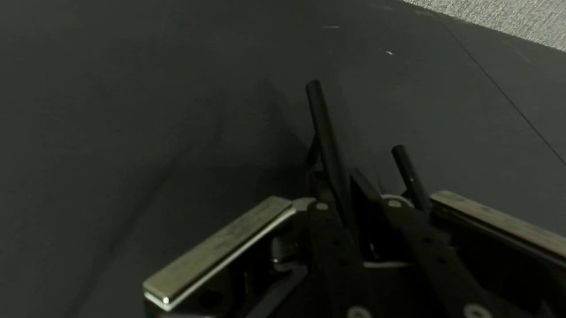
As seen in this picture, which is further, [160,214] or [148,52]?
[148,52]

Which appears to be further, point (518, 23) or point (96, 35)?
point (518, 23)

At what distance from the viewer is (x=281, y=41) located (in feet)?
1.282

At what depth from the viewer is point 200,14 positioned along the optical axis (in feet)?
1.236

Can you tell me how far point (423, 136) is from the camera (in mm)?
342

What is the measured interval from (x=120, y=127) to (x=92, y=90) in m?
0.045

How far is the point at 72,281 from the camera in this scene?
0.514ft

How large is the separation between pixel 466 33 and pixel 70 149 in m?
0.710

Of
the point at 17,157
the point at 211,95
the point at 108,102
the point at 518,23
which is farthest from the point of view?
the point at 518,23

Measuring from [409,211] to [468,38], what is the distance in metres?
0.640

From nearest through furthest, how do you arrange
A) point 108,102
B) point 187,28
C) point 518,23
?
point 108,102 < point 187,28 < point 518,23

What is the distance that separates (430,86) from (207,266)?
421 millimetres

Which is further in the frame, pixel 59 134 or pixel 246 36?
pixel 246 36

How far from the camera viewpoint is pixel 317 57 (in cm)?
39.3

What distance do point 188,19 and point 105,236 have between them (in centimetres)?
27.0

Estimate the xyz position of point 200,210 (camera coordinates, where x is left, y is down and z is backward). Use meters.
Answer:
(0.052, 0.032, -0.204)

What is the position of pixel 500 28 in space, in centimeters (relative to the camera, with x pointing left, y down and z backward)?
(-51.6, -31.4, -77.1)

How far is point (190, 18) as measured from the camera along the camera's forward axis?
0.363 metres

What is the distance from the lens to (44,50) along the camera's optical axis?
0.849 ft

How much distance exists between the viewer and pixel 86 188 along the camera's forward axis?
0.191 m

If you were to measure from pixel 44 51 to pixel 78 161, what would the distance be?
0.123 m

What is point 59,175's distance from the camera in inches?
7.54

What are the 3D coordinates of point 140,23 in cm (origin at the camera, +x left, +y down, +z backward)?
(14.3, -13.7, -32.6)
